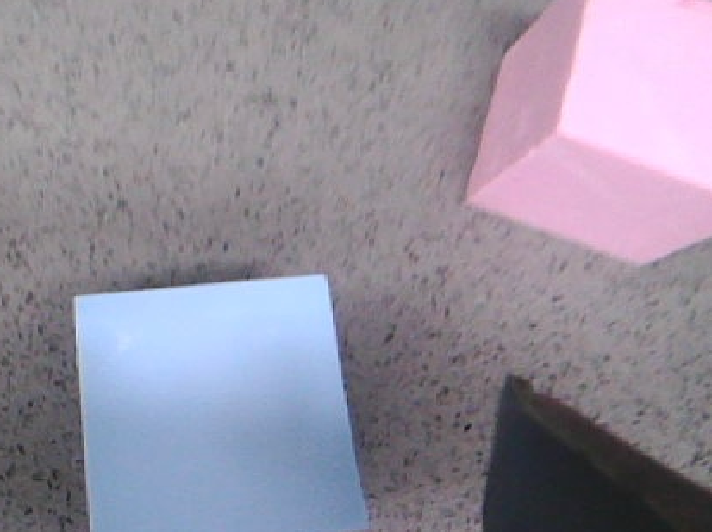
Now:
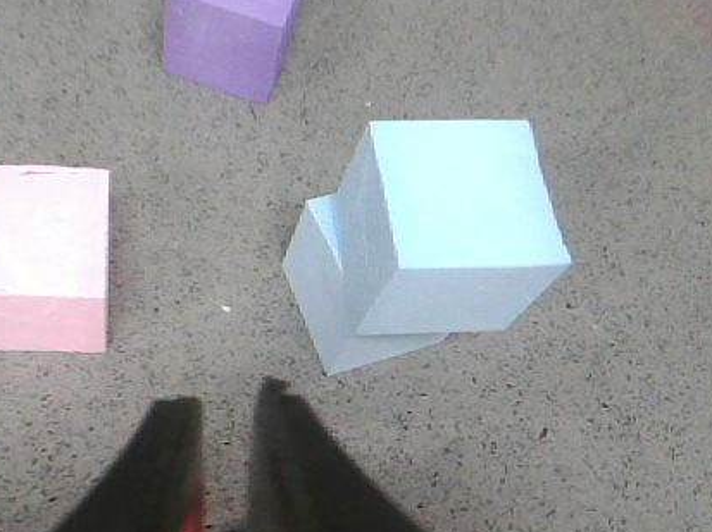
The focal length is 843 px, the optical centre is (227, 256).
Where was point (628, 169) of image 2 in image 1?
out of view
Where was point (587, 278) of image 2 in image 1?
out of view
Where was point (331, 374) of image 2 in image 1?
out of view
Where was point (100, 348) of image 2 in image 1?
[641, 262]
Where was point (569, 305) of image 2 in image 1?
out of view
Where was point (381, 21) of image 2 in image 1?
out of view
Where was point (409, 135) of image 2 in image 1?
out of view
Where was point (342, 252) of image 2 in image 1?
out of view
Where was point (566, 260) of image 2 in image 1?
out of view
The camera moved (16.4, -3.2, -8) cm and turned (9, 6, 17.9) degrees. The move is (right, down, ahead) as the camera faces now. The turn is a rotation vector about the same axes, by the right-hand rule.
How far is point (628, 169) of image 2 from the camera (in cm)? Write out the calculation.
In image 1: out of view, so can't triangulate
Depth by eye: about 46.2 cm
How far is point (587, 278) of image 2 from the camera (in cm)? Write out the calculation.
In image 1: out of view, so can't triangulate
Depth by eye: about 42.6 cm
